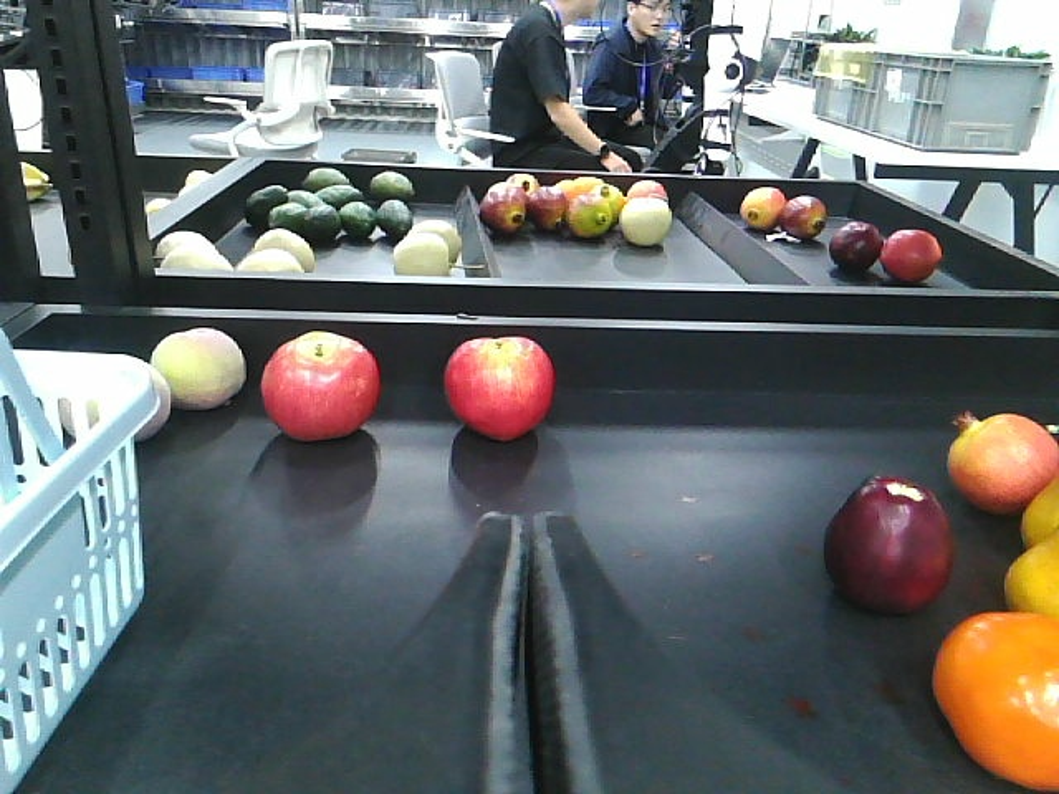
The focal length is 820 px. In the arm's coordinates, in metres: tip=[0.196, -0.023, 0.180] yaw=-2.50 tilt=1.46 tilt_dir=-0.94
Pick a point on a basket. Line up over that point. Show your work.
Basket: at (71, 554)
Going straight down, the gripper lands: below the picture
Offset right in the picture ≈ -0.206 m
Offset up in the picture ≈ 0.232 m
Picture right, in the arm's axes = (cos(yaw), sin(yaw)) = (cos(-2.50), sin(-2.50)) = (-0.801, -0.598)
Picture up, in the arm's axes = (-sin(yaw), cos(yaw)) = (0.598, -0.801)
Move = offset right * picture right + offset up * picture up = -0.206 * (-0.801, -0.598) + 0.232 * (0.598, -0.801) = (0.304, -0.063) m
Goal = tip + move = (0.196, -0.023) + (0.304, -0.063) = (0.500, -0.086) m
Length of the move = sqrt(0.304^2 + (-0.063)^2) = 0.310 m
Lined up to begin with (within 0.02 m)? 0.310 >= 0.02, so no
